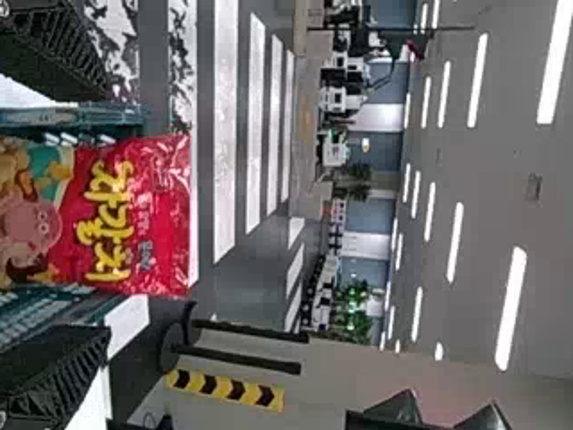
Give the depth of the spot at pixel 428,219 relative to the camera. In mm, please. It's roughly 8439 millimetres from the lens.
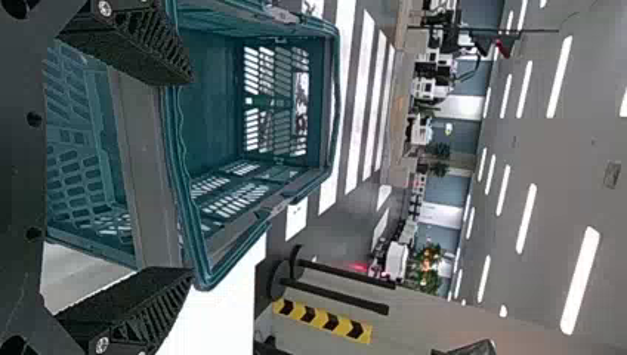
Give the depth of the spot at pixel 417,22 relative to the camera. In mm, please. It's roughly 5919 millimetres from the lens.
